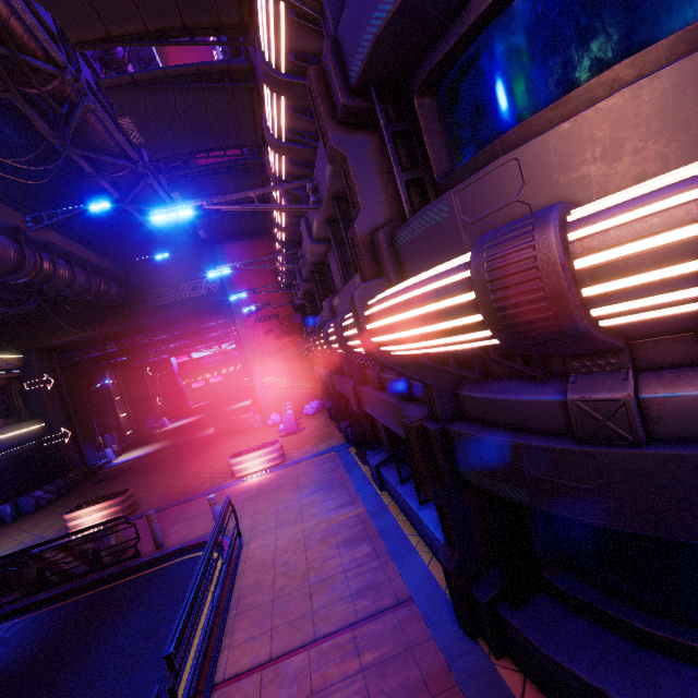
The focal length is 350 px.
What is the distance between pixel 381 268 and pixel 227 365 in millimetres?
73626

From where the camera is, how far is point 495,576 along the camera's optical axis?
4.52m

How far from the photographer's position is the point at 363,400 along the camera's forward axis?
8.89 m

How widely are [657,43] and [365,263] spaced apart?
2.96 meters

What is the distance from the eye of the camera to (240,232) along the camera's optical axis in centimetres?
2267

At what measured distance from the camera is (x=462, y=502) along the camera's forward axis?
15.3ft

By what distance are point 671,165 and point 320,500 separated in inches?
398

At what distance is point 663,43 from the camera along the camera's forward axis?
238 centimetres

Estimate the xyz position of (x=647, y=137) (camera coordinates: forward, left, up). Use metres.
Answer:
(2.12, -1.81, 1.28)

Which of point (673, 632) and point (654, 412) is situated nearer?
point (654, 412)

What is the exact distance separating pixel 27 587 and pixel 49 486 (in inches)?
520

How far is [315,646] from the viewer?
5.26 metres

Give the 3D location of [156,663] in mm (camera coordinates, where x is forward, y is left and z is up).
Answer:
(6062, 3344, -5466)

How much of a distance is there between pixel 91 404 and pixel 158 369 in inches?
747

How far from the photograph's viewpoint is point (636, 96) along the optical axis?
6.92ft

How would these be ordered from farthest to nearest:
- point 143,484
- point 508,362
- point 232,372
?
point 232,372 > point 143,484 > point 508,362

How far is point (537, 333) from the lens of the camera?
2.21 m

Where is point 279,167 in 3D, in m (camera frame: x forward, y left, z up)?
(8.55, 1.70, 4.45)

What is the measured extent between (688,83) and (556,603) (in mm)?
4839

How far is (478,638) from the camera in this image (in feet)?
15.3

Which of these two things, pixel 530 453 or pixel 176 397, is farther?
pixel 176 397

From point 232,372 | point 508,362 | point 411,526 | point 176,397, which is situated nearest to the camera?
point 508,362

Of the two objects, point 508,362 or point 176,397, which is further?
point 176,397
